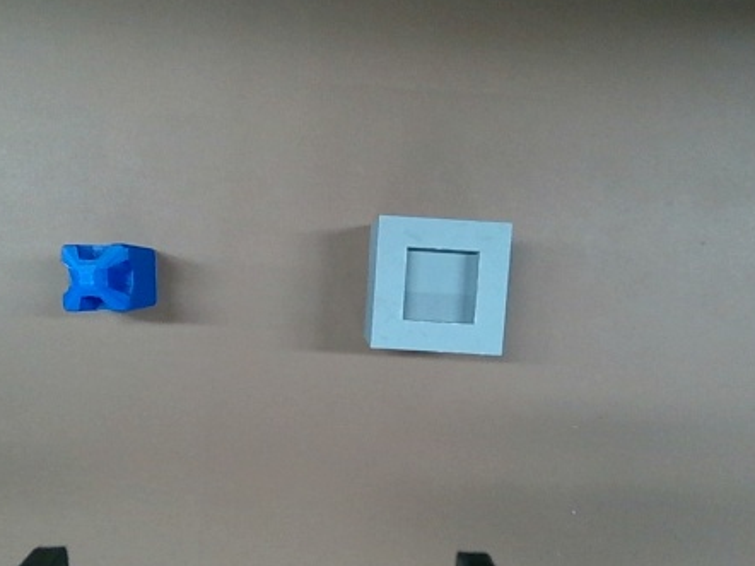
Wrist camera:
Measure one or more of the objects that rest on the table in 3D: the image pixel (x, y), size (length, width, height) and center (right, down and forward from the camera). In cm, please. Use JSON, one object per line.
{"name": "small blue block", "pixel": [120, 277], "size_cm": [4.7, 4.6, 9.2], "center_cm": [-18.7, -0.4, 45.9]}

